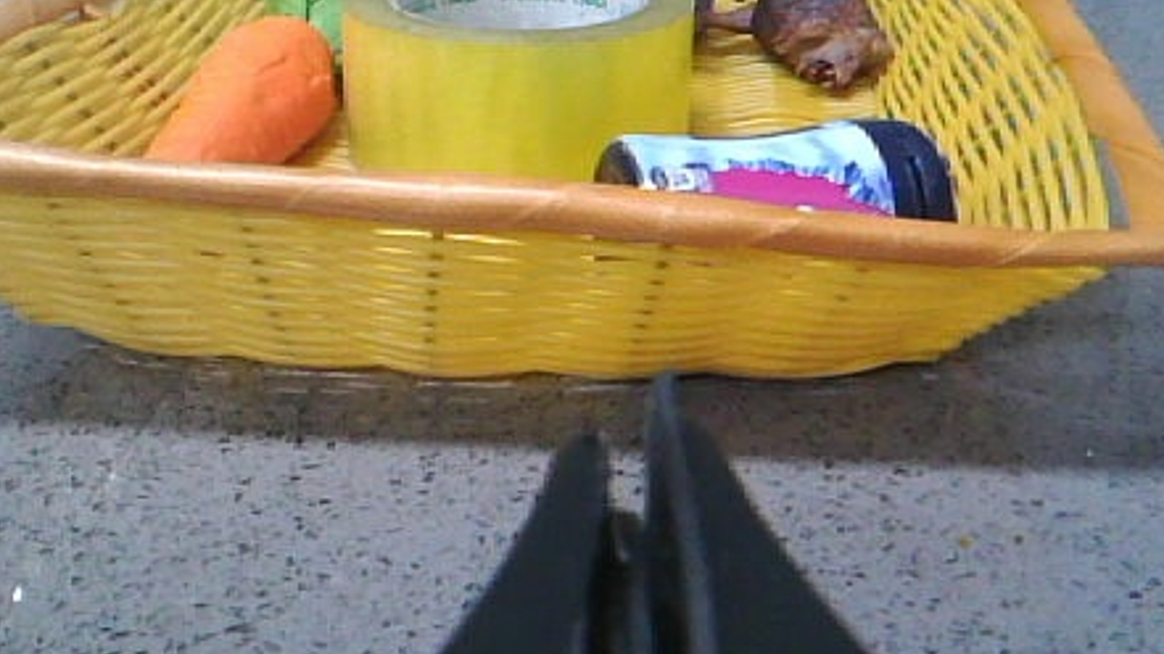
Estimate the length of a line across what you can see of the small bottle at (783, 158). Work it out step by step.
True size: about 8.0 cm
Edge pixels: (615, 142), (951, 175)
Size in pixels = sqrt((951 - 615)^2 + (175 - 142)^2) = 338 px
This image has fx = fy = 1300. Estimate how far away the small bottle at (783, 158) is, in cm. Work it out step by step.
Distance = focal length * true size / size in pixels = 1300 * 8.0 / 338 = 30.8 cm
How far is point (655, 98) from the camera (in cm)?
38.4
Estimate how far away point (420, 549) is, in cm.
25.3
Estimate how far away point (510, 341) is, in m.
0.283
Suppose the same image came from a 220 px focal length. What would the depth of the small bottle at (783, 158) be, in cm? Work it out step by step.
Distance = focal length * true size / size in pixels = 220 * 8.0 / 338 = 5.2 cm
